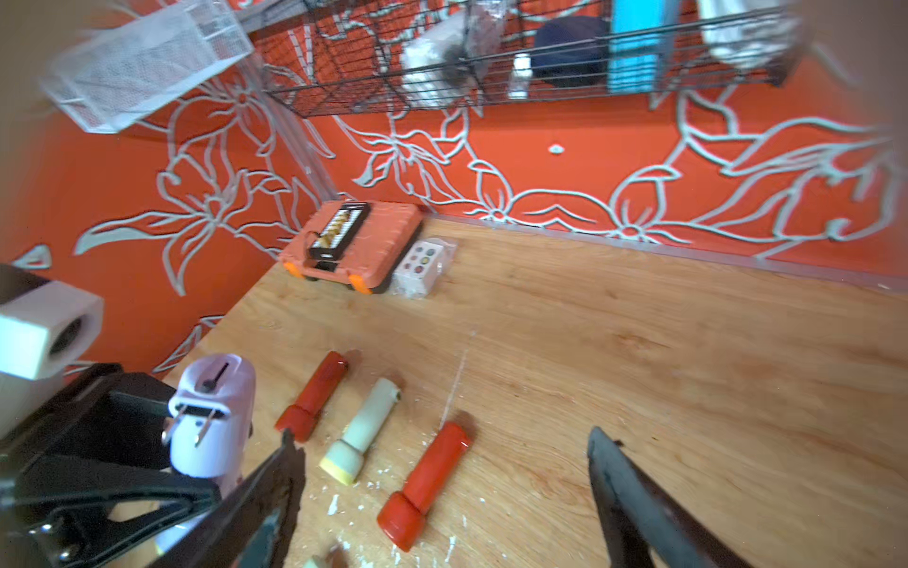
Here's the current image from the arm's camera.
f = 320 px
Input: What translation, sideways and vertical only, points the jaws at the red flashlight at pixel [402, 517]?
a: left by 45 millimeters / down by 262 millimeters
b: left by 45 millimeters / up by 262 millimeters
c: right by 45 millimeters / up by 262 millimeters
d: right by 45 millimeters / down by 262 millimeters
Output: a: left by 45 millimeters / down by 262 millimeters
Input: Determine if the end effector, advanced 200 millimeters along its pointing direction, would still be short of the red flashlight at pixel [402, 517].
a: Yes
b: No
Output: b: No
